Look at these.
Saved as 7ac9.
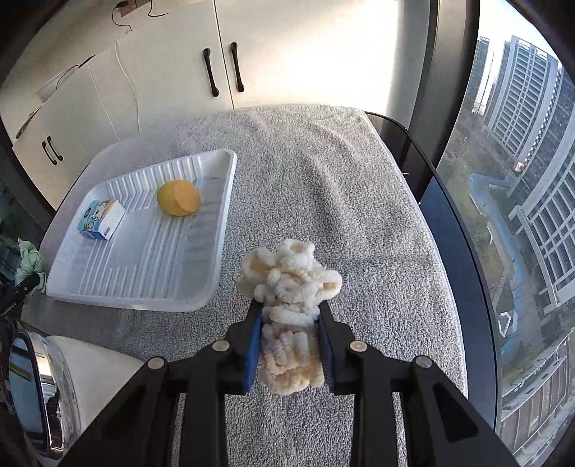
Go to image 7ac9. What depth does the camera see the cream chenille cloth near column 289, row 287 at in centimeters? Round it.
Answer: 10 cm
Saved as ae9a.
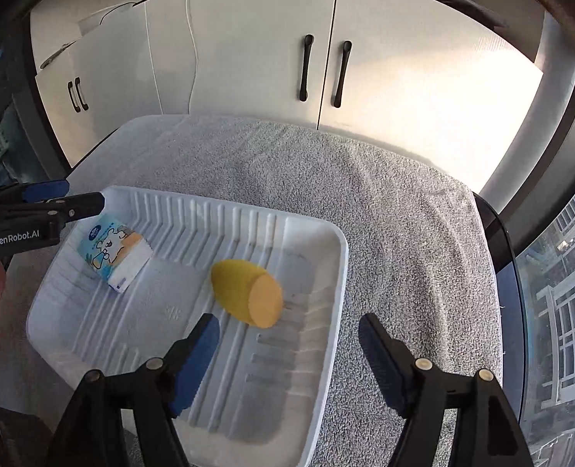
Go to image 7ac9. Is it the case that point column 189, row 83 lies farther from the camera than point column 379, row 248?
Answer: yes
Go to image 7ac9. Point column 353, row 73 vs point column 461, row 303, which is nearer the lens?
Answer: point column 461, row 303
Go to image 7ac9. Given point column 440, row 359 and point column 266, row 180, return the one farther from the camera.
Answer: point column 266, row 180
